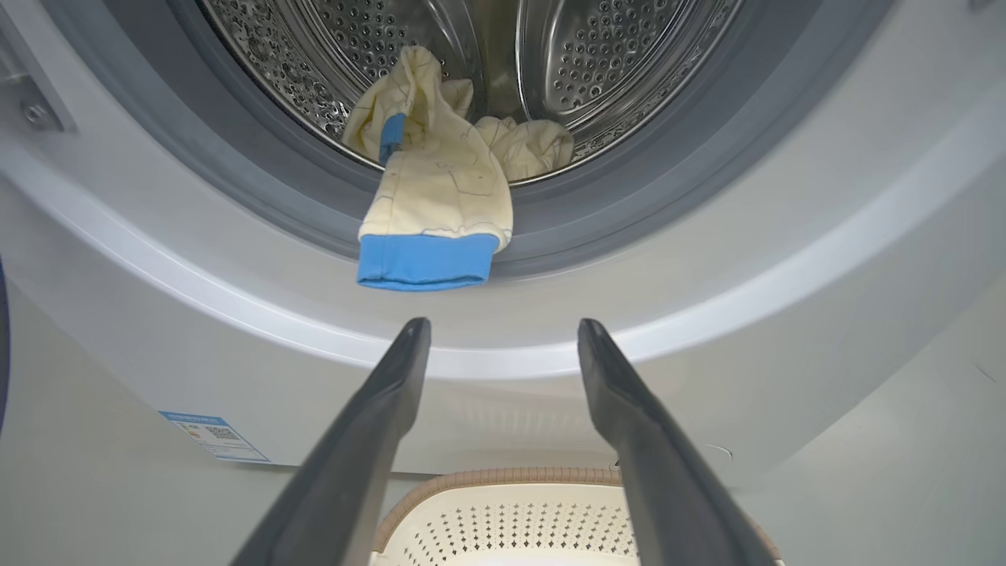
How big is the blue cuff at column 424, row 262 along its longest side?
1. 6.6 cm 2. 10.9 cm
1
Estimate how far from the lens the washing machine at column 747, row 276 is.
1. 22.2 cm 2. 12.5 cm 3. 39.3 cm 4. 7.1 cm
1
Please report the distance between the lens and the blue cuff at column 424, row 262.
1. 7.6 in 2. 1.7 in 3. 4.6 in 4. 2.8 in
1
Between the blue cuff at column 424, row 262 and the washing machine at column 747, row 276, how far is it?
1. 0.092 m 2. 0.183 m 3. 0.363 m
2
